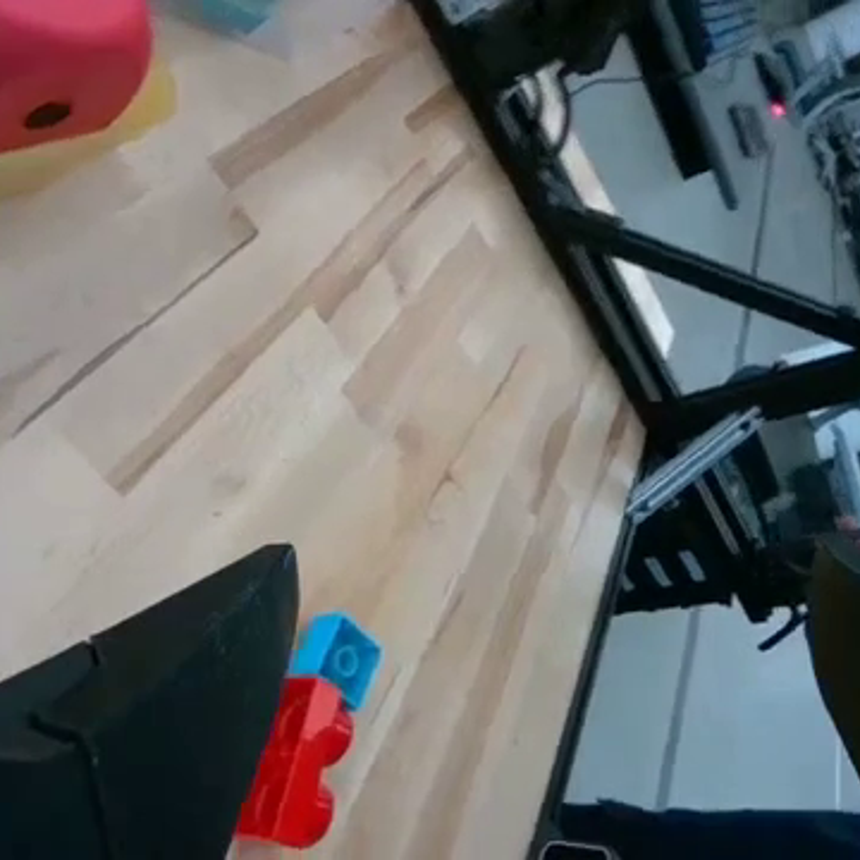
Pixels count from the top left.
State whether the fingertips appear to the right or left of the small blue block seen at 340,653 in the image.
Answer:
right
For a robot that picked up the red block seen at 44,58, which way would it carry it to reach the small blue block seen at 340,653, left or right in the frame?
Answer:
right
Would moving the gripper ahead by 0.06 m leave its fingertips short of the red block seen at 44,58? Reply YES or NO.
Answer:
YES
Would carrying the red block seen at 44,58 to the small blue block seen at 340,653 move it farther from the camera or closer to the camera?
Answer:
farther
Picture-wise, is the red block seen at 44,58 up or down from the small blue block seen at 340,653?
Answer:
up
